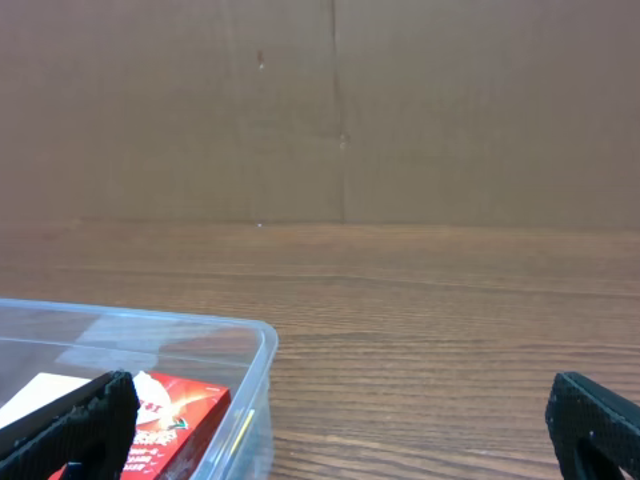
(1) In this image, which is closer: pixel (423, 410) or pixel (96, 443)? Answer in JSON.
Solution: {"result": "pixel (96, 443)"}
(2) In this image, which is closer: pixel (578, 71) or pixel (39, 234)? Answer in JSON.
Solution: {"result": "pixel (578, 71)"}
(3) In this image, which is closer: pixel (6, 180) or pixel (398, 363)? Answer in JSON.
Solution: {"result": "pixel (398, 363)"}
(4) Need depth of pixel (542, 314) from the camera. Report lengths in centimetres. Answer in JSON.
Solution: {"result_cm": 41.5}
(5) Please determine how far apart pixel (423, 410) and pixel (542, 314) are. Report lengths in centimetres. Answer in JSON.
Solution: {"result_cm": 17.7}
(6) Tell me how far it is between pixel (96, 443) and pixel (398, 363). Report lengths in centimetres. Answer in JSON.
Solution: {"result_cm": 31.5}
(7) Please determine how far apart pixel (578, 71) and pixel (6, 180) are. Report lengths in centimetres. Answer in JSON.
Solution: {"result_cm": 86.2}
